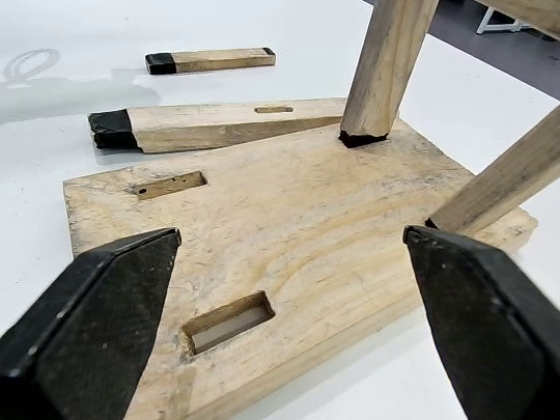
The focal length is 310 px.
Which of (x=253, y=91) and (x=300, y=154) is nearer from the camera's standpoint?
(x=300, y=154)

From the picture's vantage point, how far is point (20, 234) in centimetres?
17.3

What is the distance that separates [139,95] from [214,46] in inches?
5.52

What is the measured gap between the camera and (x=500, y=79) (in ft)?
1.27

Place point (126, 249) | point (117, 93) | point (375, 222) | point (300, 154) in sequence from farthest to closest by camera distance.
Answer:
point (117, 93) > point (300, 154) > point (375, 222) > point (126, 249)

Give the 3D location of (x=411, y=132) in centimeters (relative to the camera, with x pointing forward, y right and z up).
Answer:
(24.3, 10.2, 6.1)

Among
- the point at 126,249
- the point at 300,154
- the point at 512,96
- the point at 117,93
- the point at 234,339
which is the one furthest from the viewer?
the point at 512,96

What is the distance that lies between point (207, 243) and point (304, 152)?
3.73 inches

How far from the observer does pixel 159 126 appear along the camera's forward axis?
0.22 m

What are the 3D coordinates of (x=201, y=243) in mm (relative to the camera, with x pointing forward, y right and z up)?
(154, -38, -16)

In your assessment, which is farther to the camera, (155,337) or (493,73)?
(493,73)

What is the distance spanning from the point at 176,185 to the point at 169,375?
10.2 cm

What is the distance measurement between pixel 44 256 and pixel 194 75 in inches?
8.92

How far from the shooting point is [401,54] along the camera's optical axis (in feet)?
0.64

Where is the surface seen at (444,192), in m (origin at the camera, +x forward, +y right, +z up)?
(0.195, 0.104, 0.011)

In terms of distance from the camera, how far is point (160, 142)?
0.735ft

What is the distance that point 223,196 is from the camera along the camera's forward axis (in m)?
0.18

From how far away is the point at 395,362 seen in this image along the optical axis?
143 millimetres

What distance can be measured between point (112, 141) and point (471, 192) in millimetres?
219

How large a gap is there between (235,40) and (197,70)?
0.10 meters

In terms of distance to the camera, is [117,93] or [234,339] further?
[117,93]

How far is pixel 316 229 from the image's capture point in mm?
165

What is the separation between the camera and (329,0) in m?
0.56
